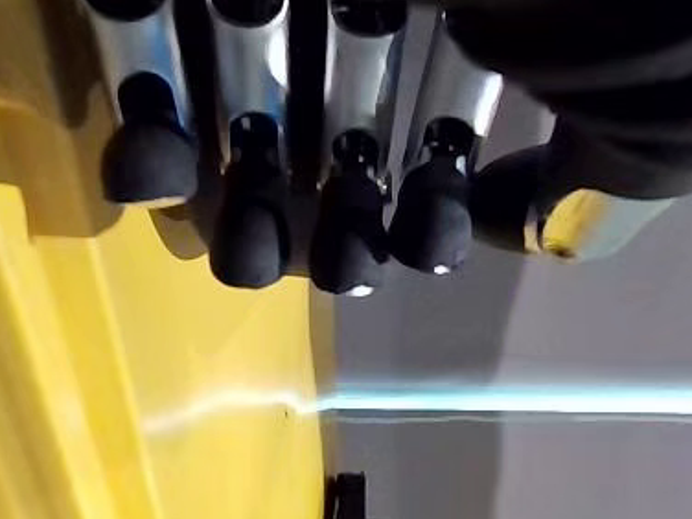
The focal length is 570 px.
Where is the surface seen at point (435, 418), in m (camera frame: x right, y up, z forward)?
(0.112, -0.199, 0.705)

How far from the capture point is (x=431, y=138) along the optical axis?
101mm

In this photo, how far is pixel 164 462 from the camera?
0.12m

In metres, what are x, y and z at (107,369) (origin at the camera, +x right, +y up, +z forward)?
(-0.043, -0.019, 0.099)

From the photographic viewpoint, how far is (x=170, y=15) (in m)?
0.08

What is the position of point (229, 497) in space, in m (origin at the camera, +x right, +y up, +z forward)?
(-0.036, -0.073, 0.167)

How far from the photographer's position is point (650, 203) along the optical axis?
0.09 metres

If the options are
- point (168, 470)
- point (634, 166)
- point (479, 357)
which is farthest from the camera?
point (479, 357)

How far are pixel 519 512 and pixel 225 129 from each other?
767mm

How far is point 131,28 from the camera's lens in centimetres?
8.1

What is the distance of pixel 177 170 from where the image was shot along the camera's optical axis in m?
0.09

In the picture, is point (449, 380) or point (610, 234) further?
point (449, 380)

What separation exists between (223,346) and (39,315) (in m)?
0.08

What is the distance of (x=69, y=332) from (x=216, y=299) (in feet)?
0.23

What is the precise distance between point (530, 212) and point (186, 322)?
0.08m

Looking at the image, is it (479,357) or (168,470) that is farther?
(479,357)

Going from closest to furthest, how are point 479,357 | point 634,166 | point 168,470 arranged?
point 634,166
point 168,470
point 479,357

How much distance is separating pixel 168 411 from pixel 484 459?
67.1 cm

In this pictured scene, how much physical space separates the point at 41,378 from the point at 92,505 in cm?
2.7

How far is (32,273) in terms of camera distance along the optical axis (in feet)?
0.29

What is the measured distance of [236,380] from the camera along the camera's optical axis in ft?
0.60

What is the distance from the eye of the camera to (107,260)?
0.10 metres

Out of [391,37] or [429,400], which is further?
[429,400]
